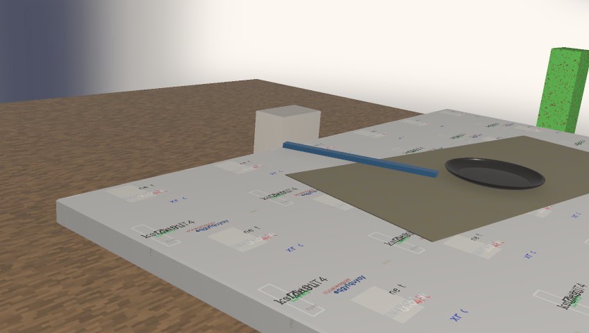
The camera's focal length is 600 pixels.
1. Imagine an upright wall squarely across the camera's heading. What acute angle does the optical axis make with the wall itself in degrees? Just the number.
73
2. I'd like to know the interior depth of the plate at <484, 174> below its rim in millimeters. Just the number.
10
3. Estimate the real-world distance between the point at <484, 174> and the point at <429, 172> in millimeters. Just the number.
85
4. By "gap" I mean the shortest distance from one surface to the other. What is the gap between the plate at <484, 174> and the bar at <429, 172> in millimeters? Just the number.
10
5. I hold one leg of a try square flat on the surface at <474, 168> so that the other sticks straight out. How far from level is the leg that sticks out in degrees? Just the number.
87
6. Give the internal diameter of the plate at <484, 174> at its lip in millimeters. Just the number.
130
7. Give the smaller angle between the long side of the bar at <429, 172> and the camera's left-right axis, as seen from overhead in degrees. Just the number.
25
